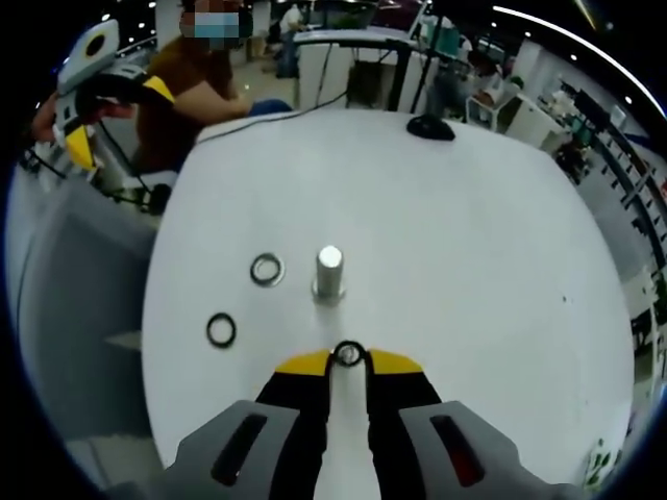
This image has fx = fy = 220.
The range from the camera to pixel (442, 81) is 130 centimetres.
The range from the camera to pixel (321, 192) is 27 centimetres.
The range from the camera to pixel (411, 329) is 19 centimetres.
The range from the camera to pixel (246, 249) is 22 centimetres.
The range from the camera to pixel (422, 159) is 33 centimetres.
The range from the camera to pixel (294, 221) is 24 centimetres.
